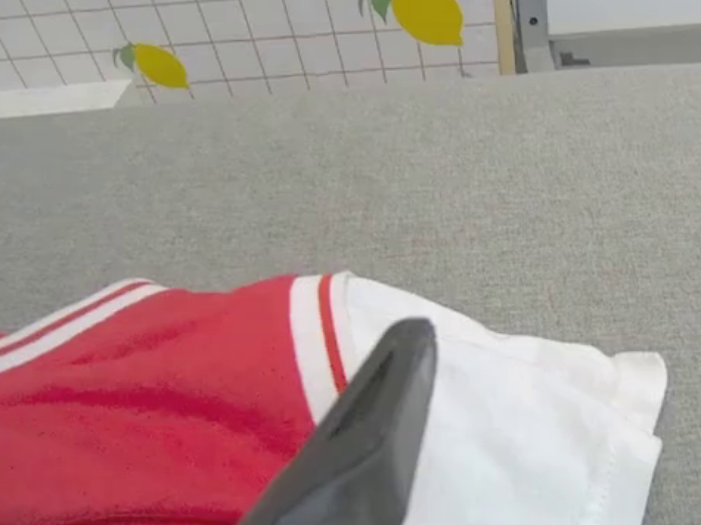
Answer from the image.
Between point (192, 140) and point (610, 326), the greater distance from the camera belongs to point (192, 140).
From point (502, 509) to point (418, 92) it is 27.4 cm.
The Euclidean distance from point (230, 490) to point (622, 199) measures 19.3 cm.
From the viewpoint of this photo, point (502, 509) is 19.2 cm away.
The actual distance between point (610, 326) and point (192, 140) is close to 24.9 cm.
The picture puts point (622, 199) at a depth of 29.8 cm.
In the comparison between point (418, 92) and point (648, 242), the closer to the camera is point (648, 242).
The z-distance from the camera to point (230, 490) is 20.8 cm.
